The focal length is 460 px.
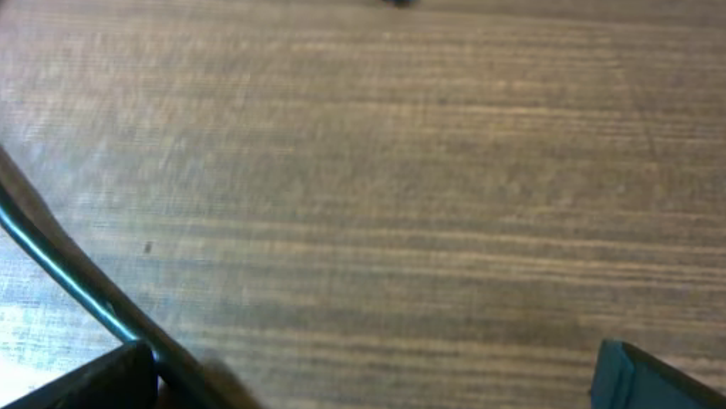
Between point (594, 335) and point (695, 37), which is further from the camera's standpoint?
point (695, 37)

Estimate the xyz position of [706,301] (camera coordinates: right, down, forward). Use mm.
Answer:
(82, 23, 105)

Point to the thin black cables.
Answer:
[31,243]

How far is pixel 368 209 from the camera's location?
12.2cm

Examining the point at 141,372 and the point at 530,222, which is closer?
the point at 141,372

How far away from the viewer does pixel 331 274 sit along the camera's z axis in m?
0.113

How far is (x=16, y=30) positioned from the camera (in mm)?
166

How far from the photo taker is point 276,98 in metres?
0.144

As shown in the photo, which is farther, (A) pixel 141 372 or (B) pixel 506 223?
(B) pixel 506 223

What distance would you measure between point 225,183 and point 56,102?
6.7 cm

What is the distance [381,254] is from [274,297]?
28 millimetres

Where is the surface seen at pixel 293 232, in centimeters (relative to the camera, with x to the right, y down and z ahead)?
(-1.8, 0.7, 12.0)

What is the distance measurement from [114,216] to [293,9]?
94 mm

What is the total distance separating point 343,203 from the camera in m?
0.123

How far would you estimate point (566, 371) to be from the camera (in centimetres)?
9.9

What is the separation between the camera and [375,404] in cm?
9.8

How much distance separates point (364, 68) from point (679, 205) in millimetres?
100

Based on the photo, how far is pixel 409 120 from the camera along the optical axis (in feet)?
0.451
